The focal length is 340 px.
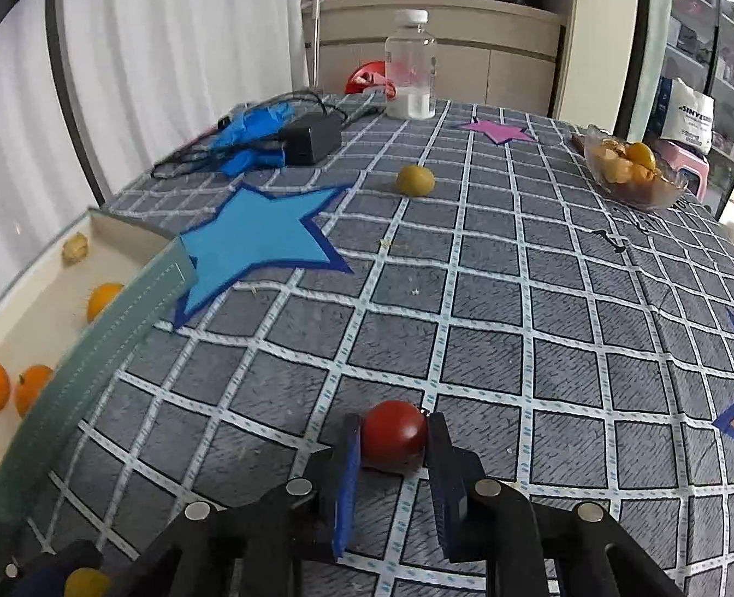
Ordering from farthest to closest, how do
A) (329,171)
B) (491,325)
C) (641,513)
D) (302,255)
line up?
(329,171) > (302,255) > (491,325) > (641,513)

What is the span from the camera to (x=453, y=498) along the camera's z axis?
2.70 inches

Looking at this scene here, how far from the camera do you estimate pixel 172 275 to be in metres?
0.181

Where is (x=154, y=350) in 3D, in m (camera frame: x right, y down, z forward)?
(-0.122, 0.026, 0.164)

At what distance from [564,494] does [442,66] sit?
1567 millimetres

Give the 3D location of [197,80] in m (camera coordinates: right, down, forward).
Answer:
(-0.487, -0.630, 0.724)

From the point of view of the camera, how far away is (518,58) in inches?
41.89

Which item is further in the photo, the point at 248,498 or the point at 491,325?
the point at 491,325

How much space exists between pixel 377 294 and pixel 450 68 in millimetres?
1469

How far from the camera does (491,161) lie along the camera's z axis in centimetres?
30.2

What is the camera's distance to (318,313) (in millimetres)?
172

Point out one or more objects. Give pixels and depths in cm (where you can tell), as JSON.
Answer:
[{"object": "clear bottle", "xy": [410, 65]}, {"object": "red tomato", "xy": [394, 435], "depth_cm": 10.5}]

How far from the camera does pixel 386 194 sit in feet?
0.836

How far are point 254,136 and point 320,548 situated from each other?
376 millimetres

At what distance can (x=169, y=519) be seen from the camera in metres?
0.100

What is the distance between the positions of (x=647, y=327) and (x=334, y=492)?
0.193m

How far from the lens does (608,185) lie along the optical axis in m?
0.260

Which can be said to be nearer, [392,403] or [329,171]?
[392,403]
